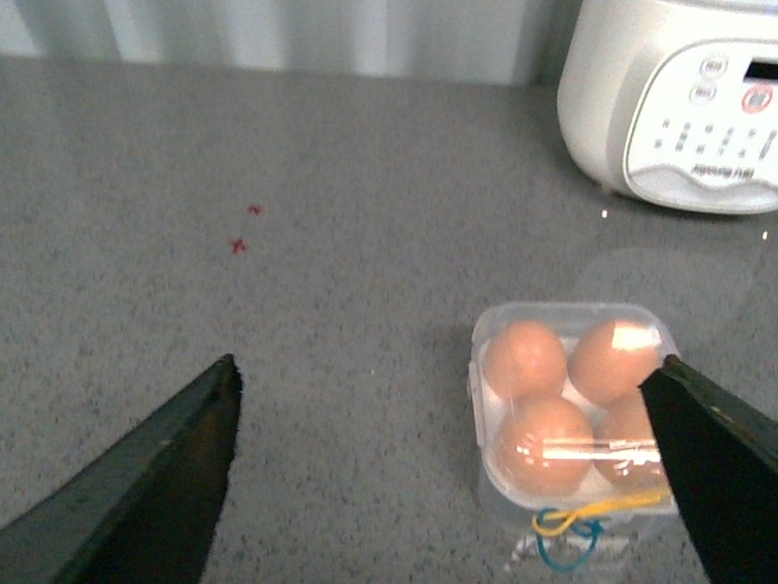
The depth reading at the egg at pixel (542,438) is 0.233 meters.
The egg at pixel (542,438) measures 0.040 meters across.
